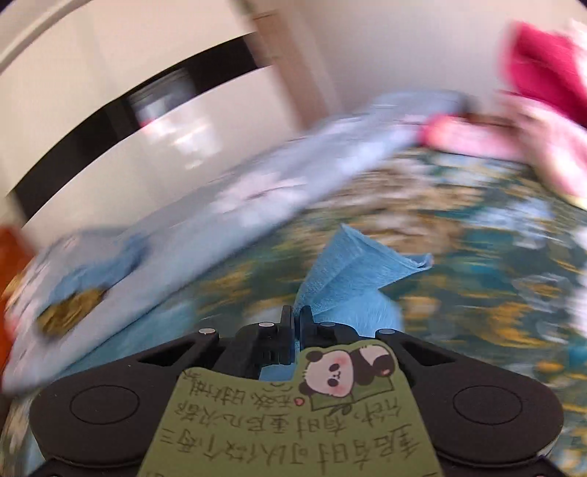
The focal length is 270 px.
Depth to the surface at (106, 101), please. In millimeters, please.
1233 millimeters
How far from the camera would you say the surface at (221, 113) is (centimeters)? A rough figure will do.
156 centimeters
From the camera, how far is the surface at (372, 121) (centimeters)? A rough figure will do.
72 centimeters
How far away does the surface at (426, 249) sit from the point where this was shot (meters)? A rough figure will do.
0.32 meters
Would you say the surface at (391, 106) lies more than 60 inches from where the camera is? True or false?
false
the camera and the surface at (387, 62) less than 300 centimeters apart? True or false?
true
